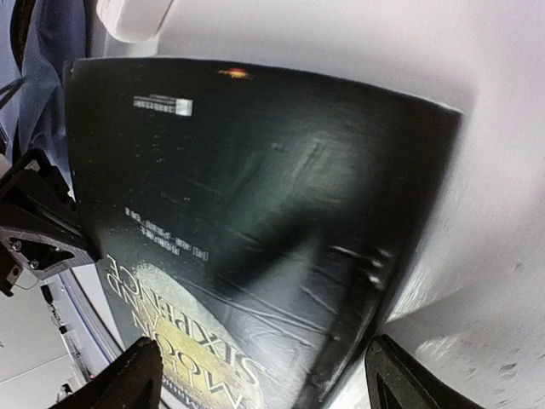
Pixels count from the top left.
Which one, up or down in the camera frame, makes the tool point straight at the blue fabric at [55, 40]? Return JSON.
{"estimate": "up"}
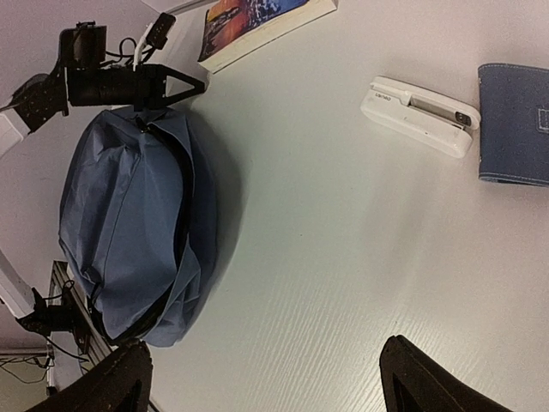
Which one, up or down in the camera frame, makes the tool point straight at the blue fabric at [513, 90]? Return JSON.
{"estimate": "up"}
